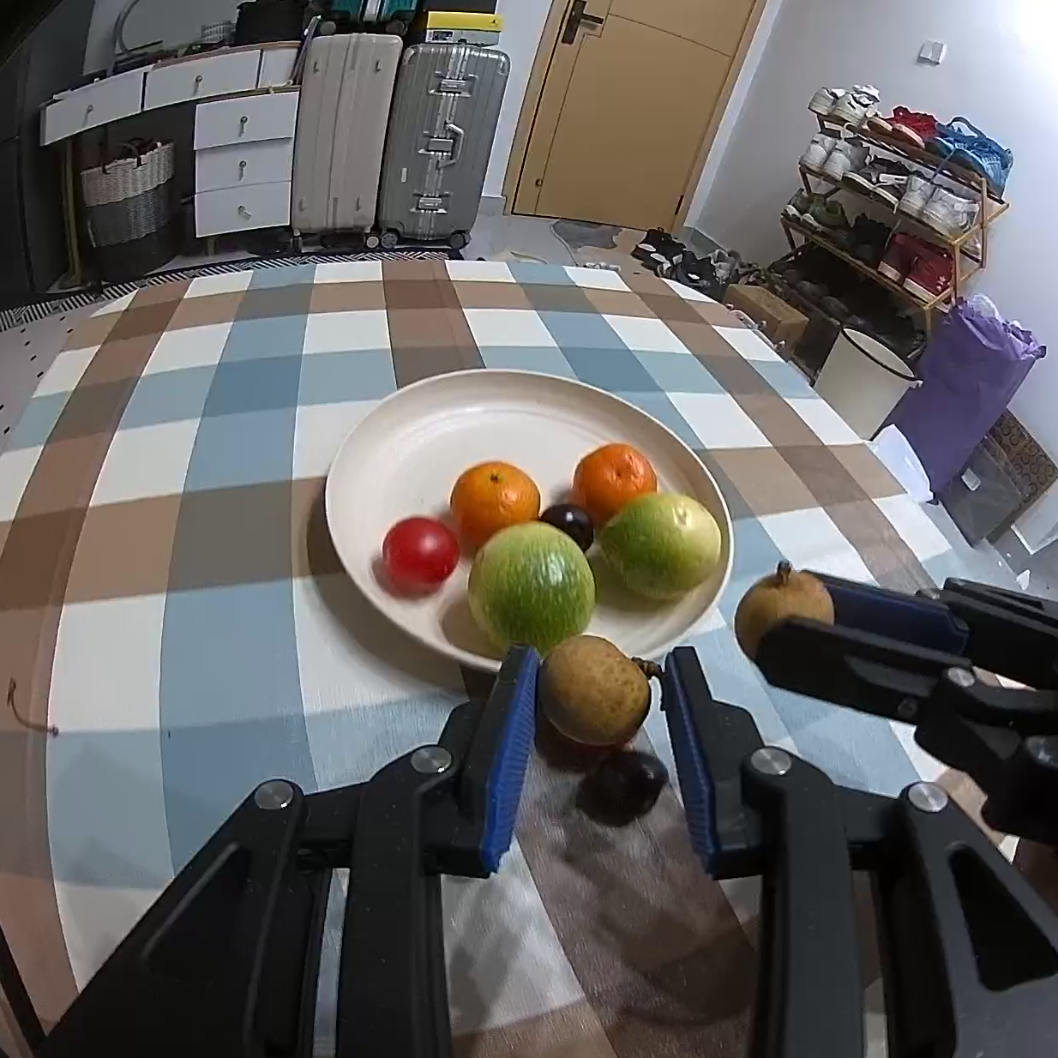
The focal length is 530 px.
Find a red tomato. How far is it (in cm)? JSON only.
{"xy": [417, 549], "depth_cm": 23.3}
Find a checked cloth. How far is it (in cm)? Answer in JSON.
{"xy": [151, 595], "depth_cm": 19.8}
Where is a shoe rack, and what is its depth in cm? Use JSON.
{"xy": [965, 247], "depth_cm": 127.4}
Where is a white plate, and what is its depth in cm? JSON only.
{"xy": [399, 464], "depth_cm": 30.0}
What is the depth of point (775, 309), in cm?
169.2
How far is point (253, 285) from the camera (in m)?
0.417
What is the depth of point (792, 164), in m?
2.088
